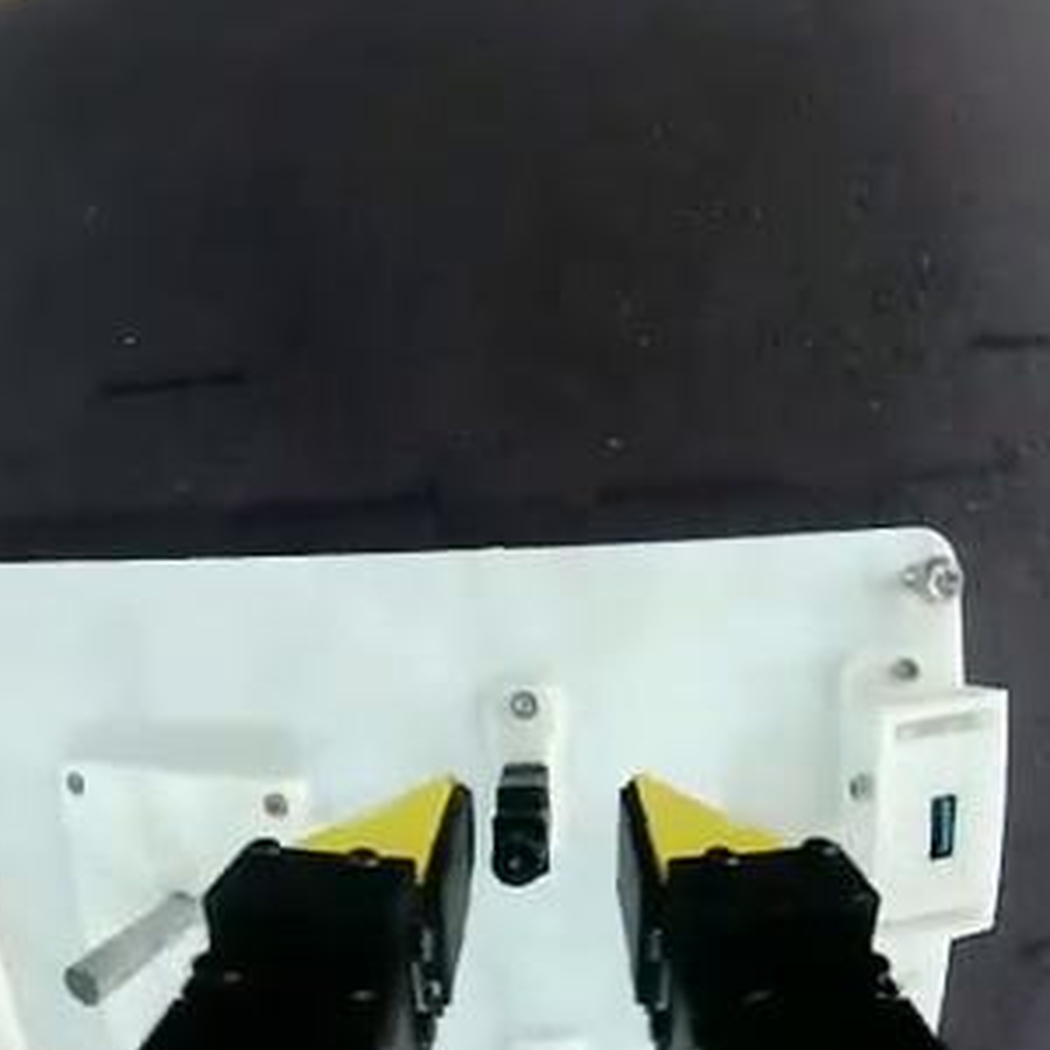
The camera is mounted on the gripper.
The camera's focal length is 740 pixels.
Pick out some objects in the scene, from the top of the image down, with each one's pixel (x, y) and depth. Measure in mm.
- white plastic block: [932, 845]; 117 mm
- metal rod: [117, 960]; 93 mm

